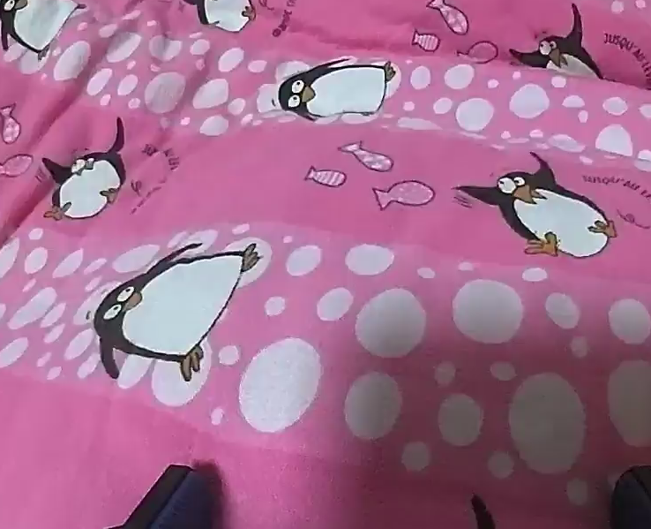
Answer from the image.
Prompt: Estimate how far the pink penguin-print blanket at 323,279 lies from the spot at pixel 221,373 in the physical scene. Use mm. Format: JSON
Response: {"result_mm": 37}

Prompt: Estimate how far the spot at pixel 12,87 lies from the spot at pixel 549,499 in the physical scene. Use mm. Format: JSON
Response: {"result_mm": 281}

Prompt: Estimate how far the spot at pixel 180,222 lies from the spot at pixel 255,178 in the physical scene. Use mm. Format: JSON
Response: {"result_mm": 31}

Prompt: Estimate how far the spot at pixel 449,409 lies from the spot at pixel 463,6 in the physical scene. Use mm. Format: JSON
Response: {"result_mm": 207}

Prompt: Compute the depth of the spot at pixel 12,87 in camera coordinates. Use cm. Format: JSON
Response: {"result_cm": 23.1}

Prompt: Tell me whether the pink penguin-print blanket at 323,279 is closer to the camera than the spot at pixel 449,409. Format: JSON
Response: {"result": false}

